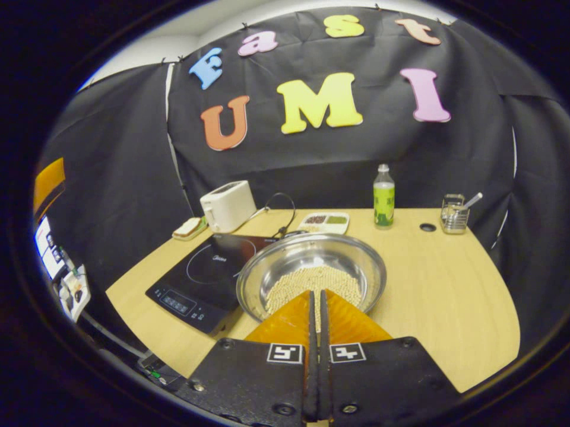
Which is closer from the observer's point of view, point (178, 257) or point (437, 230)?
point (437, 230)

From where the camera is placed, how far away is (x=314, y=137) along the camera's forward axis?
2.516 feet

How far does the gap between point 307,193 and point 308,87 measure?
1.870 ft

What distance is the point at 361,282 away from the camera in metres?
0.33

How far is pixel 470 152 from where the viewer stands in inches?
18.94

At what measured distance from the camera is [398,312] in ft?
0.81

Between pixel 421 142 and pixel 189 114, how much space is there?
1165mm

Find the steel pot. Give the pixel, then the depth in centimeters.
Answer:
(310, 273), 39.8 centimeters

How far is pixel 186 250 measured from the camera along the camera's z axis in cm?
60.5

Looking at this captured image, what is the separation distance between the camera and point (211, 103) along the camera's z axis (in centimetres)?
80.6

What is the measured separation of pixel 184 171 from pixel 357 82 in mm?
1046

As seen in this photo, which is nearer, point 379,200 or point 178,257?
point 379,200

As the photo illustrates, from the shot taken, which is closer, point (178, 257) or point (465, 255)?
point (465, 255)

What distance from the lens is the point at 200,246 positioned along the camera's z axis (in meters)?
0.52

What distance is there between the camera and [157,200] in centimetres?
90.0

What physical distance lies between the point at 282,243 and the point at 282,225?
10.73 inches

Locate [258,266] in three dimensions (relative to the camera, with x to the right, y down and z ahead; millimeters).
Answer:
(-59, 127, 390)

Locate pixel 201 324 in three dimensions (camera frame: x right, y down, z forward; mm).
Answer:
(-151, 207, 251)
